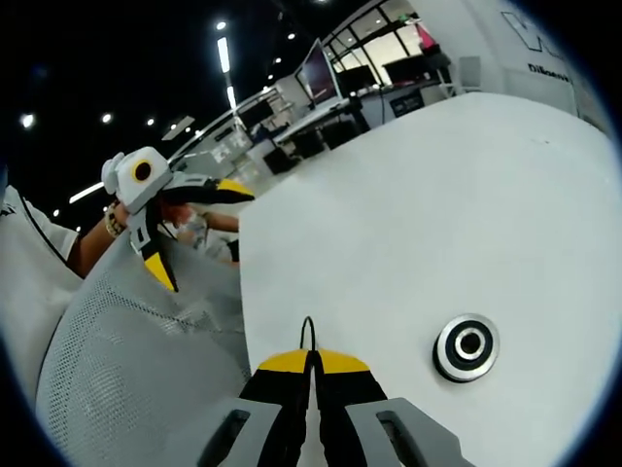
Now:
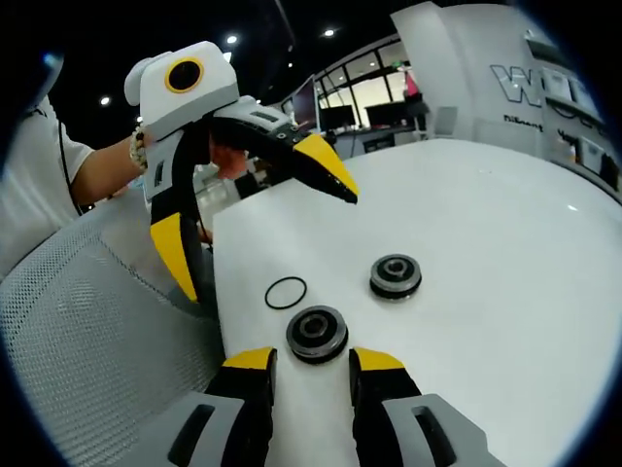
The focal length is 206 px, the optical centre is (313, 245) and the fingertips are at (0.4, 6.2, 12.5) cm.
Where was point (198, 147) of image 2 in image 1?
[157, 213]
